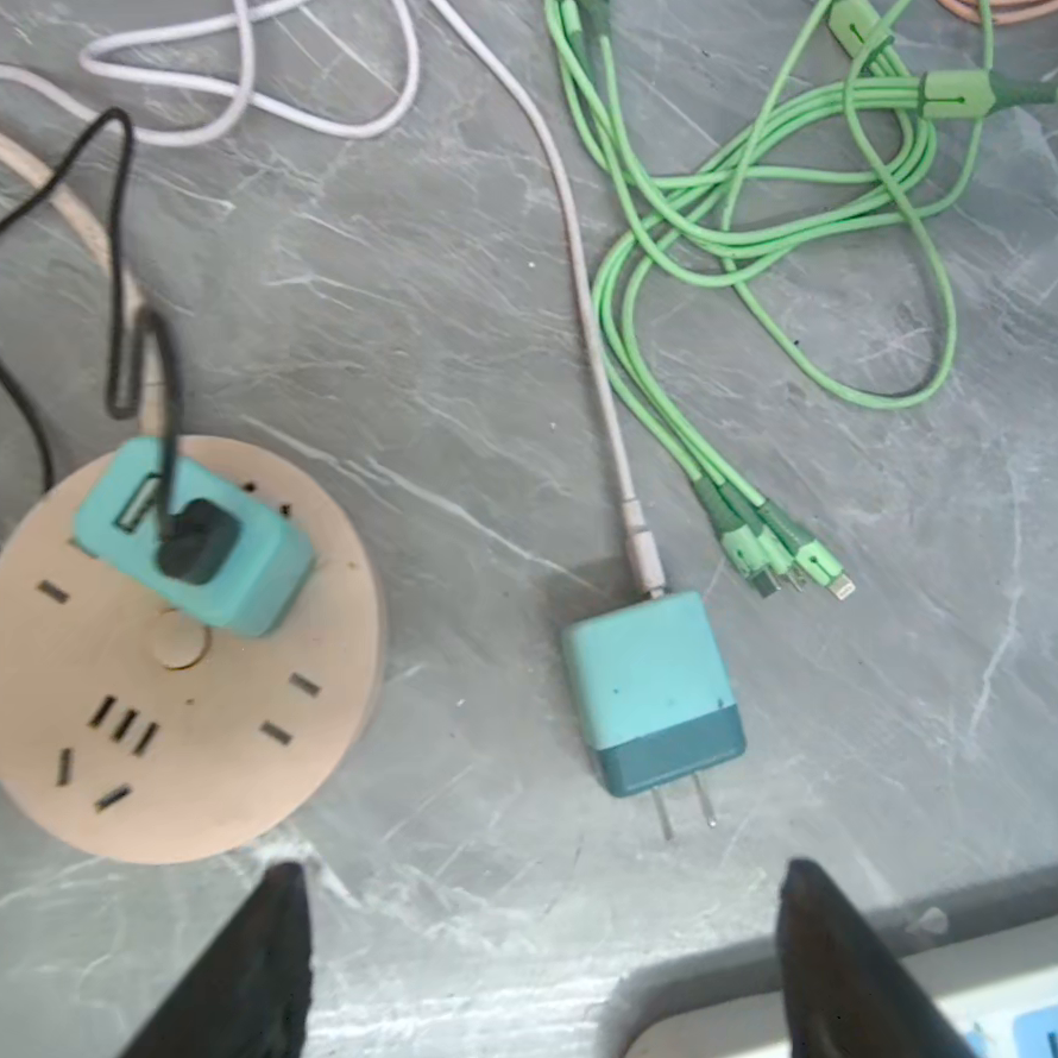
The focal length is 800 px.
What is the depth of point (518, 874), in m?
0.230
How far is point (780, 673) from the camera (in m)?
0.250
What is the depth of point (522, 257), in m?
0.269
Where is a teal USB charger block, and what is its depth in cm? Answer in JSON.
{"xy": [649, 677], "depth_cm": 21.9}
